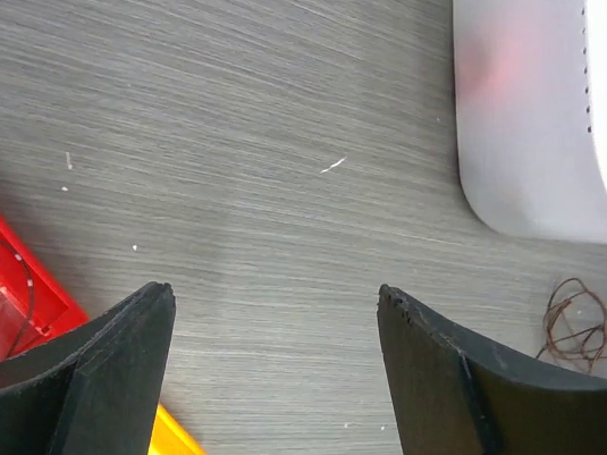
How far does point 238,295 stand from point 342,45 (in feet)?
0.69

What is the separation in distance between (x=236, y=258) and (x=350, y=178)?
11.0cm

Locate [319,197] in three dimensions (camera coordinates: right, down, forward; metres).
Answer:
(0.012, -0.022, 0.341)

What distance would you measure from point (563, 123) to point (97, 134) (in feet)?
0.95

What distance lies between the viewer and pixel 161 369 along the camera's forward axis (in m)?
0.13

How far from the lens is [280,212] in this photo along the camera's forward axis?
1.075ft

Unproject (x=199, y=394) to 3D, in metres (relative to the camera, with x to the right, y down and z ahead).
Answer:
(-0.071, 0.114, 0.298)

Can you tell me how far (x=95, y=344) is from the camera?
0.294ft

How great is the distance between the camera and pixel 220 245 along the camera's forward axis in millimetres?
308

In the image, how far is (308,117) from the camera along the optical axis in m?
0.34

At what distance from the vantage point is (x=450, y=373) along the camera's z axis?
8.6 centimetres

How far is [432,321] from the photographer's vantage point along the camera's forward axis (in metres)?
0.11

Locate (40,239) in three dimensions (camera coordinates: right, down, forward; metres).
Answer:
(-0.160, 0.008, 0.263)

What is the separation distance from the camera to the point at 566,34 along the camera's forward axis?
0.888ft

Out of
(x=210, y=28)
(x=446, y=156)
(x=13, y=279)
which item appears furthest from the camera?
(x=446, y=156)

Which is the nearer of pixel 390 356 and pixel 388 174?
pixel 390 356

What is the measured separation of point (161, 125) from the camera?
29.6cm

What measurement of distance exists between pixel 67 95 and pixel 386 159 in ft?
0.78

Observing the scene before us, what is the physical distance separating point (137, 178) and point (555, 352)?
415 millimetres

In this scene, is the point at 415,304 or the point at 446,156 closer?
the point at 415,304

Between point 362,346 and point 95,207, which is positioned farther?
point 362,346

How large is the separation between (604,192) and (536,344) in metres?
0.22

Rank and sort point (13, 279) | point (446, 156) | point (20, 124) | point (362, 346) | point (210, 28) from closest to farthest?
point (13, 279), point (20, 124), point (210, 28), point (362, 346), point (446, 156)
